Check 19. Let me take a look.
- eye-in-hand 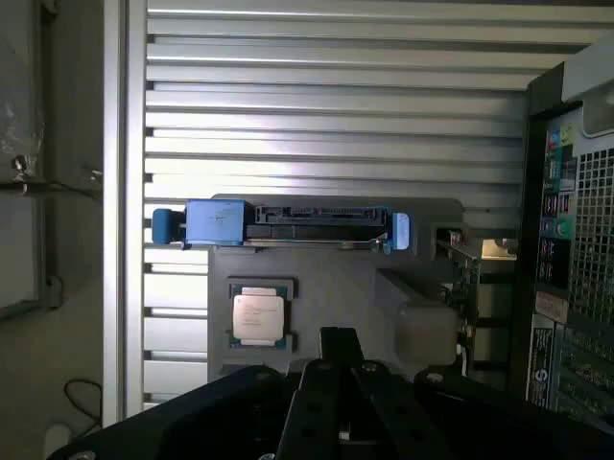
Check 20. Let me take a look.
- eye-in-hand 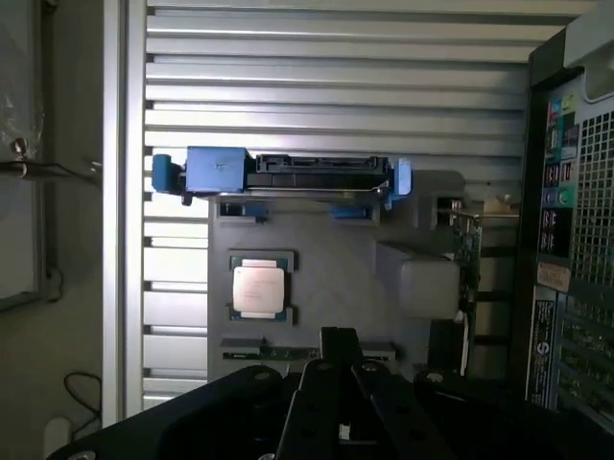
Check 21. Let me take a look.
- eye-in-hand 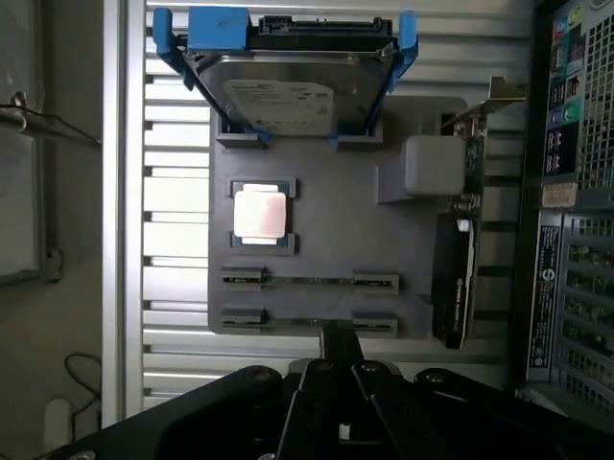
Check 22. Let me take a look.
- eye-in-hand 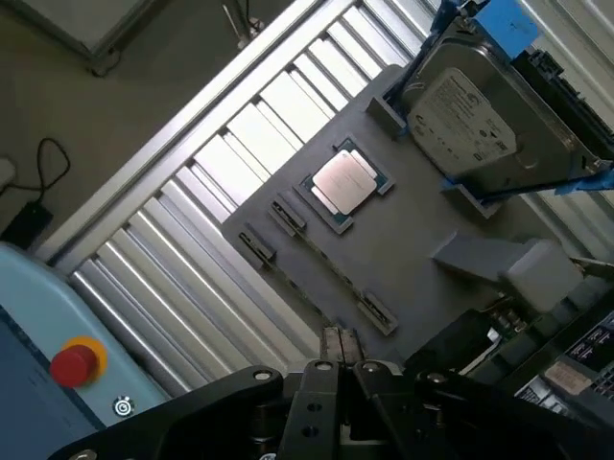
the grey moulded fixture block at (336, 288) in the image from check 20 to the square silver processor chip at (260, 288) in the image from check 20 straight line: 2.5 in
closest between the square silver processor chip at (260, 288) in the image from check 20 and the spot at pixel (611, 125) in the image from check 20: the spot at pixel (611, 125) in the image from check 20
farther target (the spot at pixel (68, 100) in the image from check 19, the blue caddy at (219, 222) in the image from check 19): the spot at pixel (68, 100) in the image from check 19
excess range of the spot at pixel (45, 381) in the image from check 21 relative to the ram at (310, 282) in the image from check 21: 36.2 in
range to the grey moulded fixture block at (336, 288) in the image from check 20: 12.8 in
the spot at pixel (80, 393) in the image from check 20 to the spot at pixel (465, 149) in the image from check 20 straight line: 55.5 in
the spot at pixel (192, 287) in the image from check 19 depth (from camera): 13.3 in
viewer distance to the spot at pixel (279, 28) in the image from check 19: 12.9 in
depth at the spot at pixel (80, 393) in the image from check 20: 48.8 in
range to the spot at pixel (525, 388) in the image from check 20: 12.4 in
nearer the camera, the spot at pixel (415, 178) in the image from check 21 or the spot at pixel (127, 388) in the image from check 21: the spot at pixel (415, 178) in the image from check 21
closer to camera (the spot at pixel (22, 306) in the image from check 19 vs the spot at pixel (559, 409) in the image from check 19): the spot at pixel (559, 409) in the image from check 19
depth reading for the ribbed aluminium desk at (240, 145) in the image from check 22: 13.1 in
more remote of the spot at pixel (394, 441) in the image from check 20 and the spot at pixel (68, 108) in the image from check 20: the spot at pixel (68, 108) in the image from check 20
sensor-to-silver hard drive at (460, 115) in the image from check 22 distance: 8.9 in
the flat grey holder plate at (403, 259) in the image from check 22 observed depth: 12.7 in
